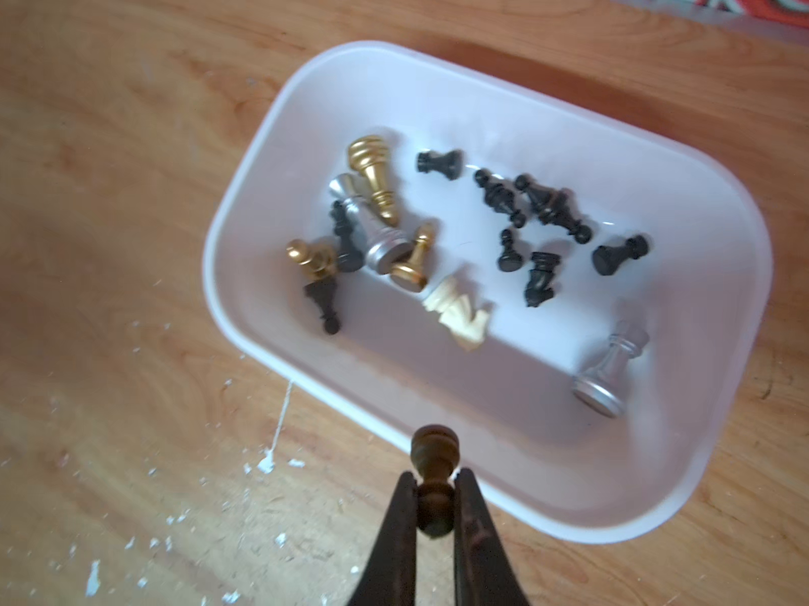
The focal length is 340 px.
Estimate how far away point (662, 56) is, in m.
0.228
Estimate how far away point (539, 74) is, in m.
0.238
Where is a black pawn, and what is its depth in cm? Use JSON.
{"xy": [608, 255], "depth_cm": 19.6}
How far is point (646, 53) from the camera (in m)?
0.230
